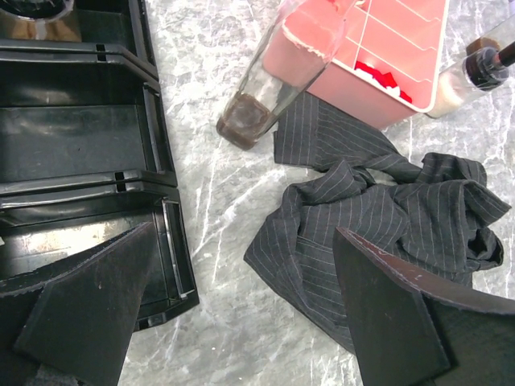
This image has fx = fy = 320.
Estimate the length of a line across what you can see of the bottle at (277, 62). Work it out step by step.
Actual size ≈ 5.1 cm
Opposite edges: (256, 51), (312, 81)
Size in the image = √((312 − 256)² + (81 − 51)²) = 64 px
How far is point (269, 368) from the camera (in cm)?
35.0
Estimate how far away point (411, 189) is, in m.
0.386
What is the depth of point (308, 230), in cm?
35.2
